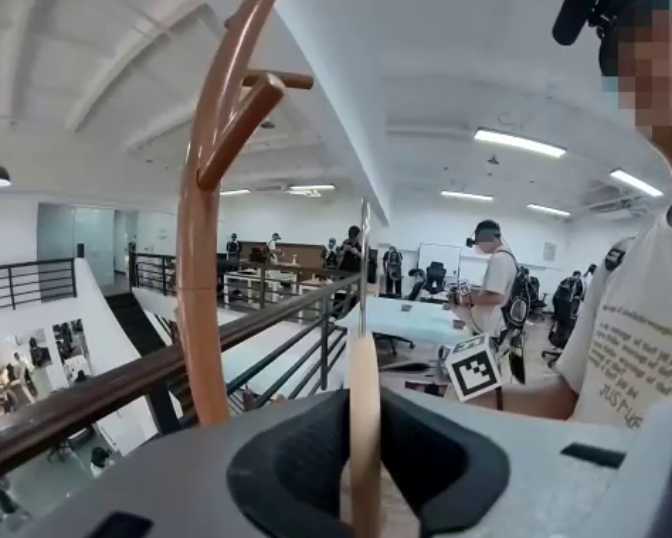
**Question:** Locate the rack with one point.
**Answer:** (x=200, y=252)

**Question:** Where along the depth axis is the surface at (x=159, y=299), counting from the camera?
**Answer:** The camera is 410 cm from the surface at (x=159, y=299).

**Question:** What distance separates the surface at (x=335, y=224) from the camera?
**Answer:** Looks like 597 cm.

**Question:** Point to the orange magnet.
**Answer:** I don't see the orange magnet anywhere in the frame.

